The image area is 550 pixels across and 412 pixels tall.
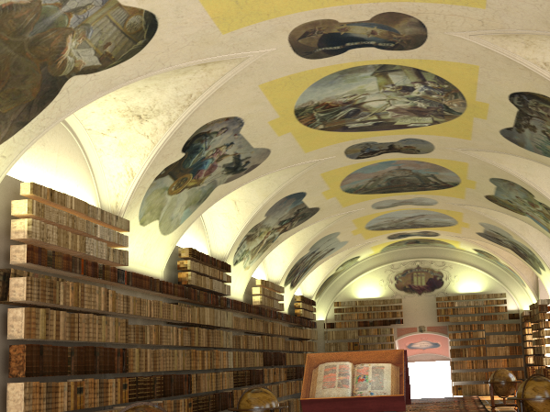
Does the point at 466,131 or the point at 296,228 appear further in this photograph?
the point at 296,228

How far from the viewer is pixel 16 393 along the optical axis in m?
12.2

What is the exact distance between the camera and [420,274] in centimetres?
4045

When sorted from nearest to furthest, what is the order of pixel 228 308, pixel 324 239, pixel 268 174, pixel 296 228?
1. pixel 268 174
2. pixel 228 308
3. pixel 296 228
4. pixel 324 239

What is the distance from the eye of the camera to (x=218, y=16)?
12801 mm

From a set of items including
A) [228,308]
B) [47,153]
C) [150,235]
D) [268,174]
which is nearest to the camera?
[47,153]

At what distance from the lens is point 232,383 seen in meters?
23.3

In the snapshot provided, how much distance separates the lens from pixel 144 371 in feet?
55.2

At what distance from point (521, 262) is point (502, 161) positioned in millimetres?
16926

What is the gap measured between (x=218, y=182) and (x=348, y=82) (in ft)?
15.4

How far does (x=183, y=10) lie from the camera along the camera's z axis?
40.4 ft

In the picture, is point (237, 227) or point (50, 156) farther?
point (237, 227)

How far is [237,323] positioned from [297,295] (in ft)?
46.7

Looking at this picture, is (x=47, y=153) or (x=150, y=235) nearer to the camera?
(x=47, y=153)

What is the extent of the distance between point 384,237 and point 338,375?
2713 cm

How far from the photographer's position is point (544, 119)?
54.2 feet

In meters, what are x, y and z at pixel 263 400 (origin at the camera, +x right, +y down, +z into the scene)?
(-0.24, 4.05, 16.94)

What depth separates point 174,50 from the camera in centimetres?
1333

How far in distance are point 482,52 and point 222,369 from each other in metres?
13.7

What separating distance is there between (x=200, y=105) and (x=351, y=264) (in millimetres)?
26242

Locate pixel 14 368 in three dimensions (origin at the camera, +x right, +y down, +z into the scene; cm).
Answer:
(-384, 241, 1232)

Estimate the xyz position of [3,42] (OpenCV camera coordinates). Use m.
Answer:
(-3.48, -2.10, 10.81)

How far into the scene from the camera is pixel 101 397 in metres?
14.6
